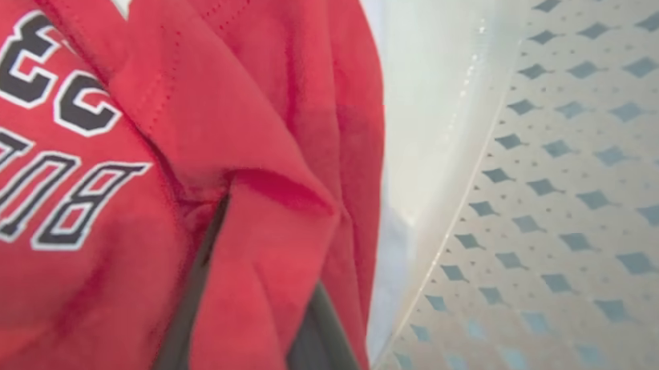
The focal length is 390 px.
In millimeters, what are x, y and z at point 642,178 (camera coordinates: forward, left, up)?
(102, -73, 2)

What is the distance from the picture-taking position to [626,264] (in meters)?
0.100

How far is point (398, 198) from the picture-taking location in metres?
0.146

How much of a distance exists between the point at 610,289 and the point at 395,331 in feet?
0.229

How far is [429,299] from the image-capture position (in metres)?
0.144

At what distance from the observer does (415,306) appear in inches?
5.80

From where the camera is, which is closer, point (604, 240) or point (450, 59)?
point (604, 240)

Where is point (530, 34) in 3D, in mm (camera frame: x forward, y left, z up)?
(137, -65, 49)

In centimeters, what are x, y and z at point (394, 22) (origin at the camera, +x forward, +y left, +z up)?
(14.0, -2.2, 5.7)

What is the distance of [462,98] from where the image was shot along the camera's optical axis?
147mm

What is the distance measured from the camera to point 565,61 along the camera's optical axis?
127 millimetres

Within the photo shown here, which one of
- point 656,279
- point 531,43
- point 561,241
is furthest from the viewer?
point 531,43

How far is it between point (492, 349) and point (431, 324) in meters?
0.023

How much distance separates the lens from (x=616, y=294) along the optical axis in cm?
9.9

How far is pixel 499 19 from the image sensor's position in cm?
14.2

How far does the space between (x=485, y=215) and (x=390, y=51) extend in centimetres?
6.4

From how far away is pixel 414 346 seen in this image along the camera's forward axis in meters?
0.141

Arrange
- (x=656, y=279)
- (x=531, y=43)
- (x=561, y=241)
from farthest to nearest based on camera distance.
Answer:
(x=531, y=43)
(x=561, y=241)
(x=656, y=279)

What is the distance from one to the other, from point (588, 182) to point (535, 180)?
16mm

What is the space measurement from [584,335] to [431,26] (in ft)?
0.338

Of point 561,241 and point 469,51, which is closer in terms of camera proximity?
point 561,241

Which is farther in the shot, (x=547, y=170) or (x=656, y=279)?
(x=547, y=170)
